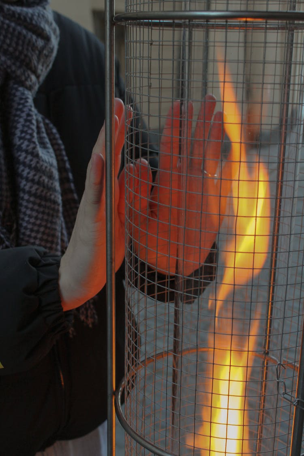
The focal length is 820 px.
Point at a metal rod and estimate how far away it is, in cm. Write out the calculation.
Pixel: (180, 236)
Endpoints: (171, 444), (187, 0)
Size in pixels = √((187 - 171)² + (444 - 0)²) = 444 px
Real size ≈ 43.3 cm
Distance from the camera = focal length · real size / size in pixels = 820 · 43.3 / 444 = 80.0 cm
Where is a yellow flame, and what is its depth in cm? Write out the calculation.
Pixel: (236, 273)
Endpoints: (225, 68), (225, 454)
Size in pixels = 454 - 68 = 386 px
Real size ≈ 36.1 cm
Distance from the camera = focal length · real size / size in pixels = 820 · 36.1 / 386 = 76.7 cm
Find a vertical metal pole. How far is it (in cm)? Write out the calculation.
Pixel: (275, 214)
Endpoints: (256, 453), (292, 0)
Size in pixels = √((292 - 256)² + (453 - 0)²) = 454 px
Real size ≈ 41.5 cm
Distance from the camera = focal length · real size / size in pixels = 820 · 41.5 / 454 = 75.0 cm
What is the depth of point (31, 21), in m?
1.112
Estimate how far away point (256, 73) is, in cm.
73.5
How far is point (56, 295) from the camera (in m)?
0.916
